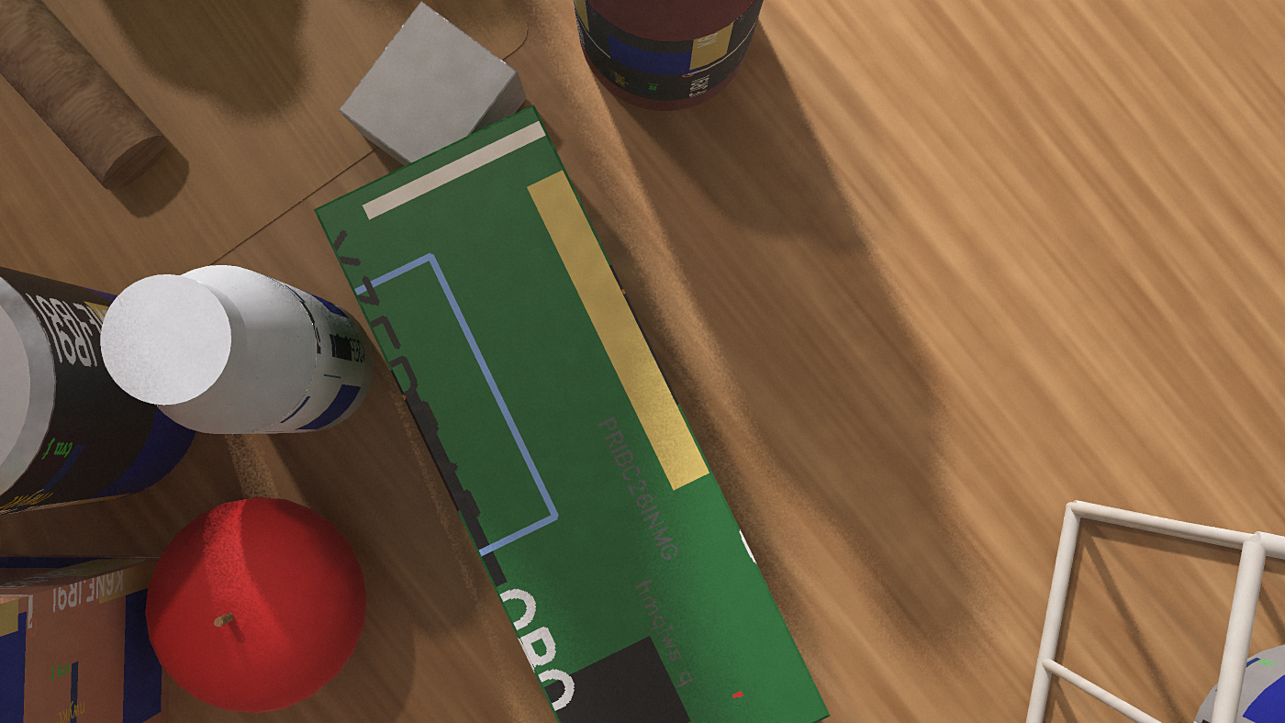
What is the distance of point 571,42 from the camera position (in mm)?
457

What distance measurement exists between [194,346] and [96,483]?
3.72 inches

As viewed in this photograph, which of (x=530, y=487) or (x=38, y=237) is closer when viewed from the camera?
(x=530, y=487)

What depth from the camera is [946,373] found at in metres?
0.452

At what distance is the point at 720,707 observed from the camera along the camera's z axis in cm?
37.6

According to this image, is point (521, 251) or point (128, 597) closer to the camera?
point (521, 251)

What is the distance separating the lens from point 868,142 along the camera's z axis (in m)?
0.456

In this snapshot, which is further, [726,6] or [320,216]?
[320,216]

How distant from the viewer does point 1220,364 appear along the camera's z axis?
45.3 cm

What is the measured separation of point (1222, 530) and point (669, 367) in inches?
7.14

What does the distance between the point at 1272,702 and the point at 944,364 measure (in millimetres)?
139

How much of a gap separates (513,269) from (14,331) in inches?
4.97

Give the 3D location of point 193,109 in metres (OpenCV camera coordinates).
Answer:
(-0.147, -0.083, 0.455)

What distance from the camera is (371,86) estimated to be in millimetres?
421

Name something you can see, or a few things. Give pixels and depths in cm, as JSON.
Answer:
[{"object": "block", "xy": [430, 89], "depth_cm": 42.1}, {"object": "box", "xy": [564, 439], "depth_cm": 37.9}]

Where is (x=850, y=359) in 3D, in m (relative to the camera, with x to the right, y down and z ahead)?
(0.068, -0.001, 0.452)

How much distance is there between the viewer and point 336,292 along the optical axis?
1.487 ft

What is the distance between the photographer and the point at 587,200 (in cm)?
45.5
